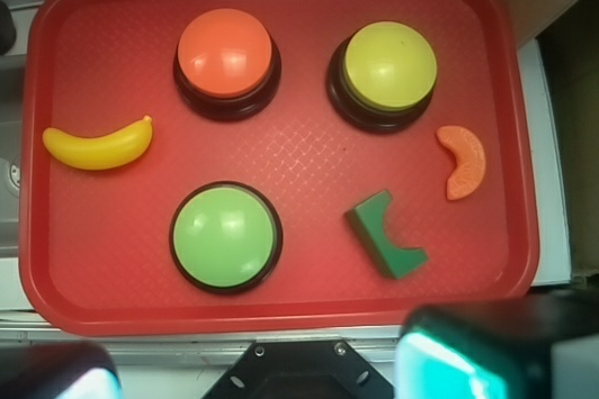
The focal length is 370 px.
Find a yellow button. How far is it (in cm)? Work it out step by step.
Pixel: (390, 62)
Endpoints: (343, 66), (436, 66)
Apparent size = 436 - 343 = 93 px
Real size ≈ 6.3 cm
Distance from the camera = focal length × real size / apparent size = 370 × 6.3 / 93 = 25.1 cm
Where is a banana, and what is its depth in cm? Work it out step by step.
Pixel: (119, 147)
Endpoints: (50, 152), (151, 139)
Apparent size = √((151 - 50)² + (152 - 139)²) = 102 px
Real size ≈ 7.4 cm
Distance from the camera = focal length × real size / apparent size = 370 × 7.4 / 102 = 26.8 cm
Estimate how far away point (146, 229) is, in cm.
26.6
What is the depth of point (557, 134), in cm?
28.6
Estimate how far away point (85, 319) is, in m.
0.250
